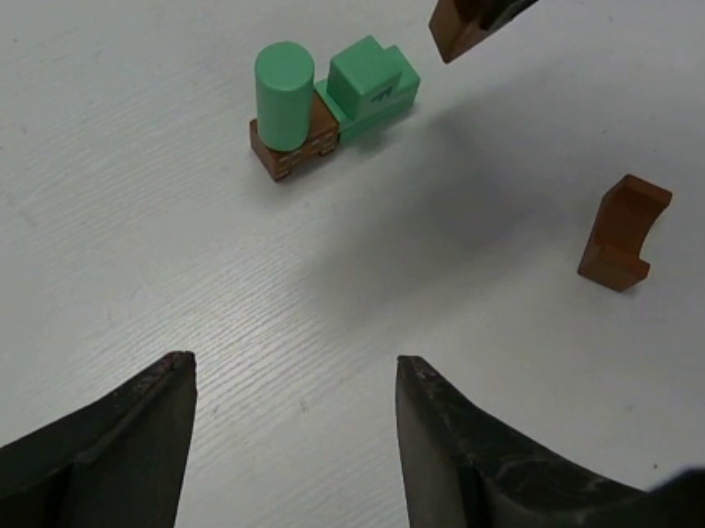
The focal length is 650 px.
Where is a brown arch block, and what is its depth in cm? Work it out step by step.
Position in the image: (623, 233)
Edges: (607, 288), (644, 181)
Apparent size = sqrt((644 - 607)^2 + (288 - 181)^2) = 113 px
Physical size ≈ 6.6 cm
Distance = focal length * physical size / apparent size = 650 * 6.6 / 113 = 38.0 cm
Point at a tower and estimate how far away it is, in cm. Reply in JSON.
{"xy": [297, 118], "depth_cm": 33.9}
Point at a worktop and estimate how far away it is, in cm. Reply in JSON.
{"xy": [2, 143], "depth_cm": 39.0}
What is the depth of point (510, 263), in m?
0.389
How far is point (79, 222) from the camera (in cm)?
37.9
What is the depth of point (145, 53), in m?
0.414
